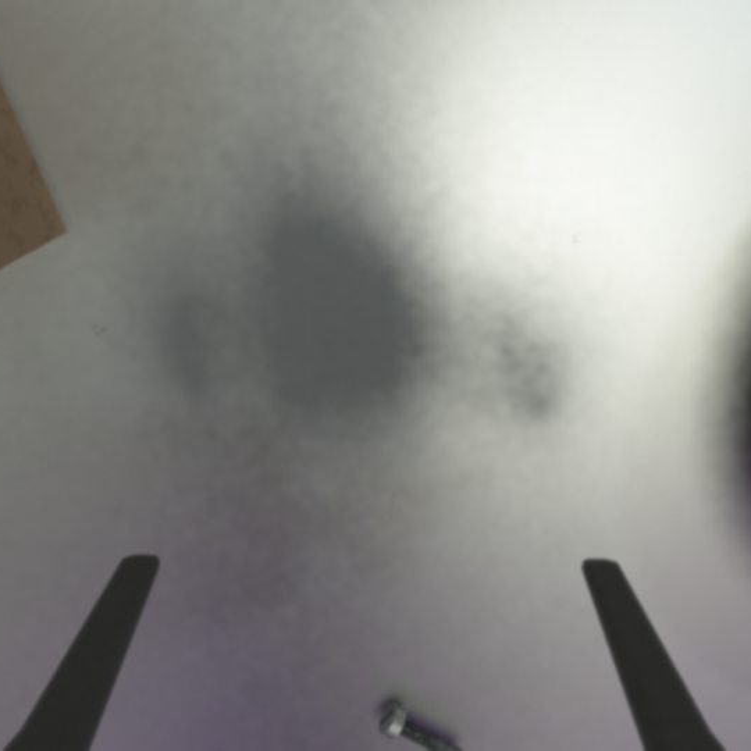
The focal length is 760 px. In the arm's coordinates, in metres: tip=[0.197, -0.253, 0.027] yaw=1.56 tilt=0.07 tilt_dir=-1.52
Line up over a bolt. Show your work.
Bolt: pixel (410, 730)
Going straight down, the gripper lands at: (387, 441)
Offset right in the image: about 0.009 m
Offset up in the image: about -0.093 m
Image right, in the arm's axes = (cos(yaw), sin(yaw)) = (cos(1.56), sin(1.56)) = (0.011, 1.000)
Image up, in the arm's axes = (-sin(yaw), cos(yaw)) = (-1.000, 0.011)
Move = offset right * image right + offset up * image up = 0.009 * (0.011, 1.000) + (-0.093) * (-1.000, 0.011) = (0.093, 0.008) m
Target = tip + move = (0.197, -0.253) + (0.093, 0.008) = (0.290, -0.245) m
Distance to move = sqrt(0.093^2 + 0.008^2) = 0.093 m
Lined up before the move (within 0.02 m)? 0.093 >= 0.02, so no
